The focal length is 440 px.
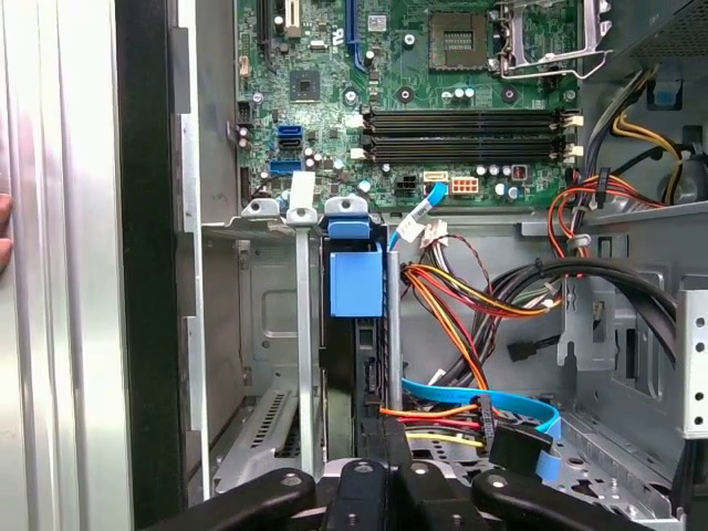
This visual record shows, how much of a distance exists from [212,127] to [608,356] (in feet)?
0.96

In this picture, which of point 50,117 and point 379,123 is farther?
point 50,117

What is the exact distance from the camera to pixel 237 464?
0.21 m

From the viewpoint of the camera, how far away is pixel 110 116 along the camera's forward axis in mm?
331

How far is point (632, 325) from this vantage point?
32.9 centimetres

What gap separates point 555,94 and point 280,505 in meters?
0.33

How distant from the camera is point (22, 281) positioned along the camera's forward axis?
335 millimetres

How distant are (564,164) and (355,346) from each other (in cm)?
23.2

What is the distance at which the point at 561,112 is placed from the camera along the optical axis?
304 millimetres

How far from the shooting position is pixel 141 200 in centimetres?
15.9

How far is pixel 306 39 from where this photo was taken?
1.028 ft

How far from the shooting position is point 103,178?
0.33 m

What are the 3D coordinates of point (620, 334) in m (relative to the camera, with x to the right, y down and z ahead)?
(0.202, 0.048, 0.329)

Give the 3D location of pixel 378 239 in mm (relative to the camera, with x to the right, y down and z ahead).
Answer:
(10, -14, 186)

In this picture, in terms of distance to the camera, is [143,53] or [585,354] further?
[585,354]

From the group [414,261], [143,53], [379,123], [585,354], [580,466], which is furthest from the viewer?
[414,261]

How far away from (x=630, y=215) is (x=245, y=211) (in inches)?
8.66
